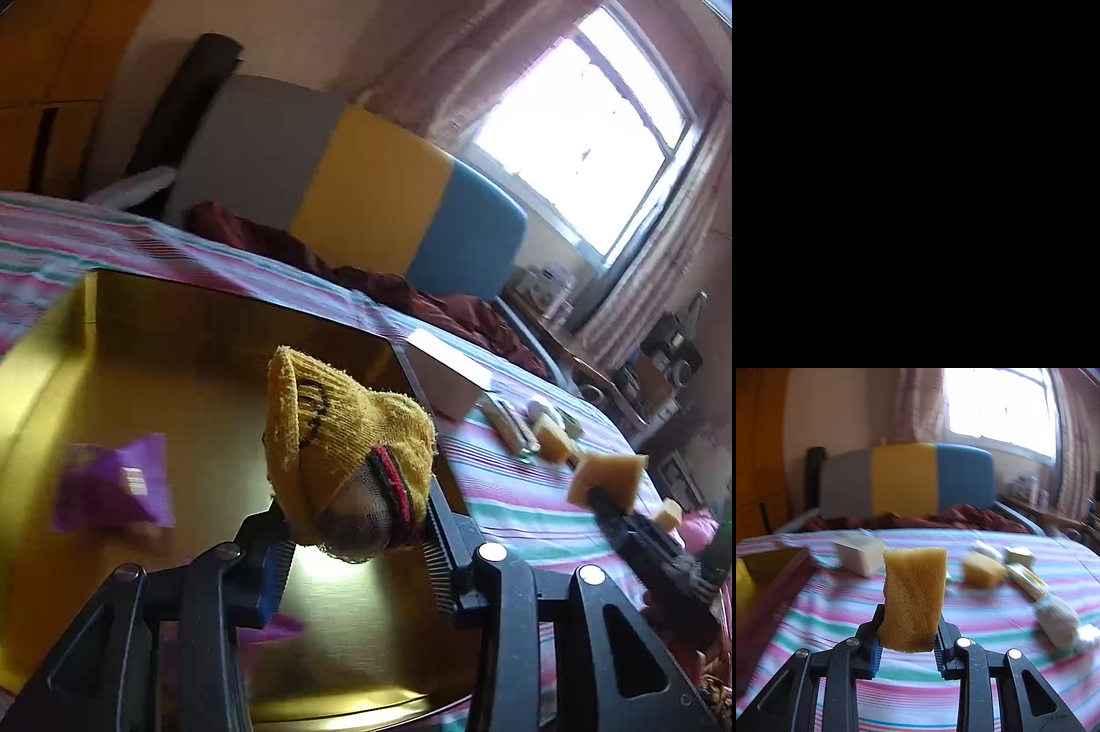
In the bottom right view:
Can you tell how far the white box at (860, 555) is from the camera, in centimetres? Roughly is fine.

Its depth is about 26 centimetres.

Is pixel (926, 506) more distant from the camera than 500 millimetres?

yes

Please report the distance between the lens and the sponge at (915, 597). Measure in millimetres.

90 millimetres, roughly.

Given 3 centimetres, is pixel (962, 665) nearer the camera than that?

no

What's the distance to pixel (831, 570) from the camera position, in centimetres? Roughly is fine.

The depth is 30 centimetres.

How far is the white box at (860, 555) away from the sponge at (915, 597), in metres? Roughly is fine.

Close to 0.19 metres.

